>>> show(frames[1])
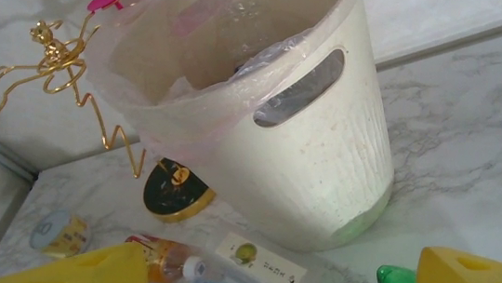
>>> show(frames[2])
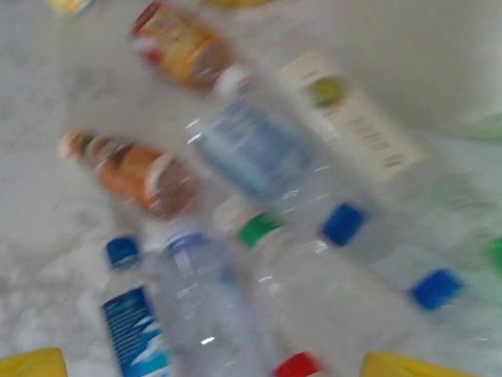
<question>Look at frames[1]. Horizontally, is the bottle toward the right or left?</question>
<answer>left</answer>
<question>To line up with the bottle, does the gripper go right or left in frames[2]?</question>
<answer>left</answer>
